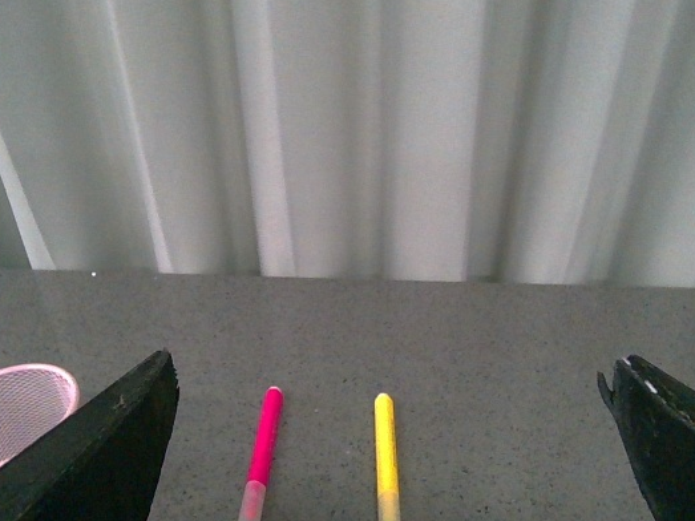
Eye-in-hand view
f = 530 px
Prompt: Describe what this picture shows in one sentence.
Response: Two slim pen-like objects, one pink and one yellow, lie on a dark grey surface between two black gripper fingers, with a pink mesh object at the left and a pale curtain behind.

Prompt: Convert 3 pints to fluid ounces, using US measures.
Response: 48 US fluid ounces

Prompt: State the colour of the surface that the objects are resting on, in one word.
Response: Grey

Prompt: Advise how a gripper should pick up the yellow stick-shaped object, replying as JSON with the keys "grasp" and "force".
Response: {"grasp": "close the fingers across its narrow width, near the middle of its length", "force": "gentle"}

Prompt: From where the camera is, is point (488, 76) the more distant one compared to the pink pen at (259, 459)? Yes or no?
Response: yes

